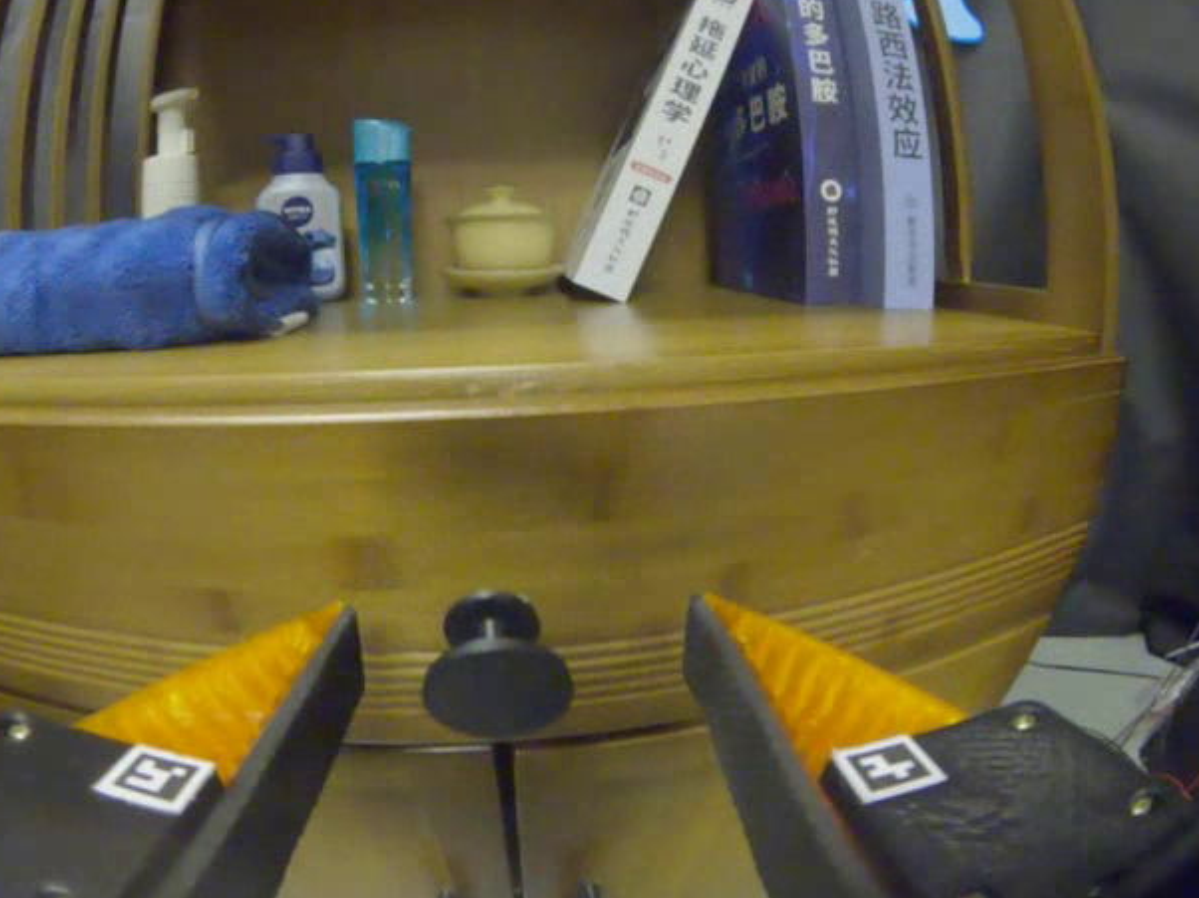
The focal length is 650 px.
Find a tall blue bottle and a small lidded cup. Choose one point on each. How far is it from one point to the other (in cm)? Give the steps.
Tall blue bottle: pixel (383, 210), depth ≈ 42.7 cm
Small lidded cup: pixel (502, 237), depth ≈ 41.2 cm
Offset across the image ≈ 8.7 cm
Depth offset = 42.7 − 41.2 = 1.5 cm
Distance = √(offset across the image² + depth offset²) = √(8.7² + 1.5²) = 8.8 cm
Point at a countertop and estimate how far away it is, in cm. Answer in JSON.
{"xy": [514, 365], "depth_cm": 18.1}
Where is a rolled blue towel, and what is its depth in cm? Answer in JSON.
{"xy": [116, 281], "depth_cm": 21.4}
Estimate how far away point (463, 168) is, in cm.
50.4
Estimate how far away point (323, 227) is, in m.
0.43
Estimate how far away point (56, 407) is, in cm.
16.0
